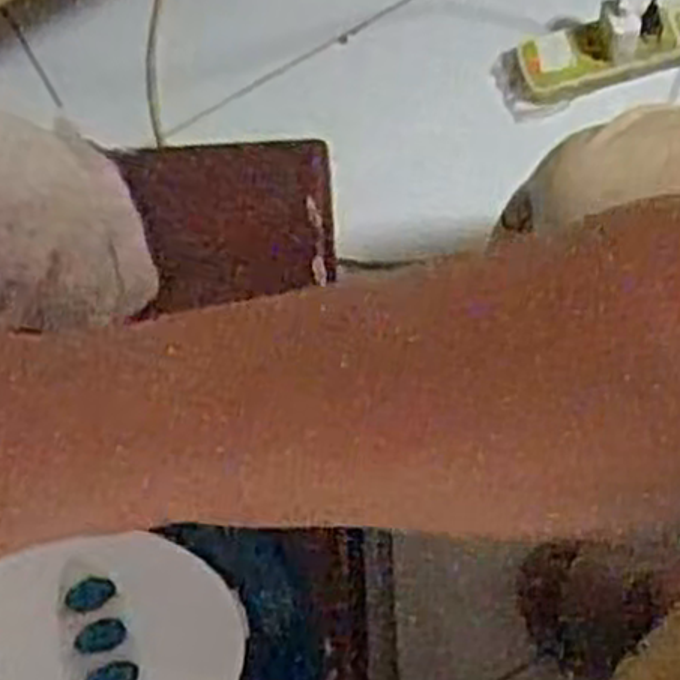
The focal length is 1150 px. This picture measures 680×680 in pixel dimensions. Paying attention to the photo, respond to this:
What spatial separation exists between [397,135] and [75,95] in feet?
0.998

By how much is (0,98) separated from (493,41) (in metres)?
0.449

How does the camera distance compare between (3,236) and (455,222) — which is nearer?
(3,236)

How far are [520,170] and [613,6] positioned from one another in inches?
7.32

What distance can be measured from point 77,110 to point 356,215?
28.0 cm

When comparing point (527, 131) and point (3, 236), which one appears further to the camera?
point (527, 131)

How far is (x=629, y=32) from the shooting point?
0.982m

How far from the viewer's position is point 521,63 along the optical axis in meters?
1.007

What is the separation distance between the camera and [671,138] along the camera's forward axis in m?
0.529

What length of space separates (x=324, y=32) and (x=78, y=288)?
2.079ft

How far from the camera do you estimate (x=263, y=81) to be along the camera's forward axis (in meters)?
1.119

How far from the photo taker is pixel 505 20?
1050 millimetres

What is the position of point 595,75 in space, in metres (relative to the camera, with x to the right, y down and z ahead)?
(0.228, -0.236, 1.011)

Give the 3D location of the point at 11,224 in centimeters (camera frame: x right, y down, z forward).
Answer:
(-14.2, -5.0, 53.0)

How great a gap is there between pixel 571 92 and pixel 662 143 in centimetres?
50.7

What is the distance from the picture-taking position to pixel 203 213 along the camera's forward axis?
56.1cm

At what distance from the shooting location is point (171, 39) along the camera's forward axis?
1.100 meters

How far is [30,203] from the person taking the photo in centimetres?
53.9

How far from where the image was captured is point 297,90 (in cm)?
110.7

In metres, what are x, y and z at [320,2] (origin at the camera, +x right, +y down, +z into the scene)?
(-0.015, -0.306, 1.060)
